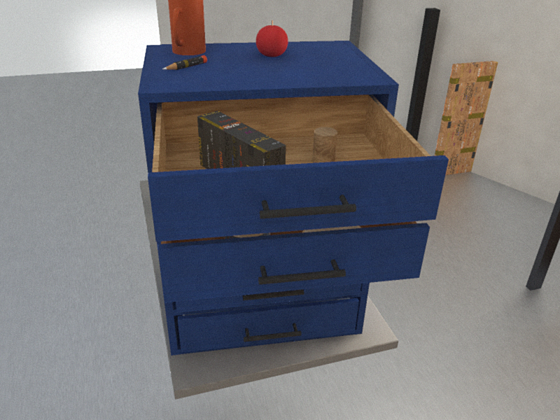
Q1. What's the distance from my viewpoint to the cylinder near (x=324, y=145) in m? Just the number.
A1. 0.885

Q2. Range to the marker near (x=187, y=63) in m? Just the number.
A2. 0.979

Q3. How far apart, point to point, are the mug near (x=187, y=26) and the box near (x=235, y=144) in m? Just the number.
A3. 0.375

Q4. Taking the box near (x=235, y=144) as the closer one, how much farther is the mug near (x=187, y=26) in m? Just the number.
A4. 0.238

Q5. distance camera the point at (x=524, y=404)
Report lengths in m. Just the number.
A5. 2.067

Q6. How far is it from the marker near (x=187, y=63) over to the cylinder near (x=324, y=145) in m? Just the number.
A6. 0.317

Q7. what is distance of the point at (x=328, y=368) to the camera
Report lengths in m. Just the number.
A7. 2.201

